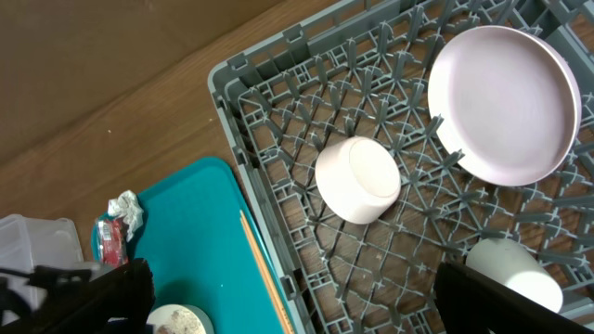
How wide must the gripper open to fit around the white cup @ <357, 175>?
about 109 mm
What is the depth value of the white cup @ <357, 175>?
about 365 mm
